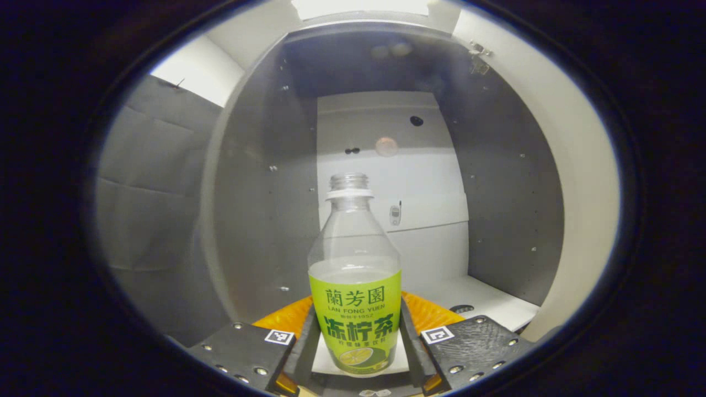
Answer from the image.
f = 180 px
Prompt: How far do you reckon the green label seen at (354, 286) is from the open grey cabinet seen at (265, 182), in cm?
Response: 16 centimetres

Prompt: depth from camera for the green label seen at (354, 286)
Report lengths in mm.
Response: 82 millimetres

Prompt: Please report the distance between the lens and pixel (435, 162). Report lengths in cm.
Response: 40 centimetres

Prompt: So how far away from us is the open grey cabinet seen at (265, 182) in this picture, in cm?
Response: 19 centimetres

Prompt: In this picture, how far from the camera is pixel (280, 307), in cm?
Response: 16 centimetres

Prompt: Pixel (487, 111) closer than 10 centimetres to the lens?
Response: no

